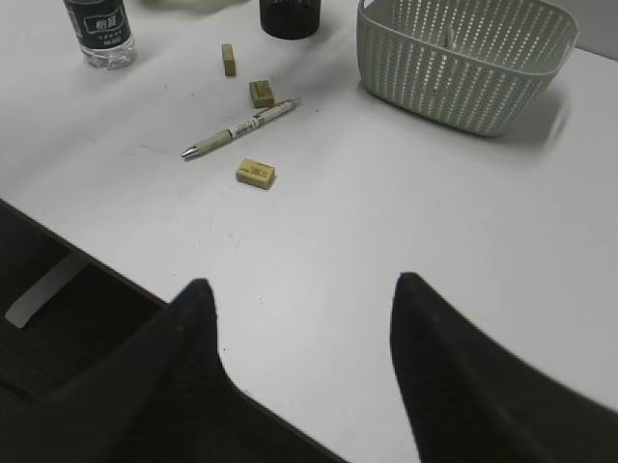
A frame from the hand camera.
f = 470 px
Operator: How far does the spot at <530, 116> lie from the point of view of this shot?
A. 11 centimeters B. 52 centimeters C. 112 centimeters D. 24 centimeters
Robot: B
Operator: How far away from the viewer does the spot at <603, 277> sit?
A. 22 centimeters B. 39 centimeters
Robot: B
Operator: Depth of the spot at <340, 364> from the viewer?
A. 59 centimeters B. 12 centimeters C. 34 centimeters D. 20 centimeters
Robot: C
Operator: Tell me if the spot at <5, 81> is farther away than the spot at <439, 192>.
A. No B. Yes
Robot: B
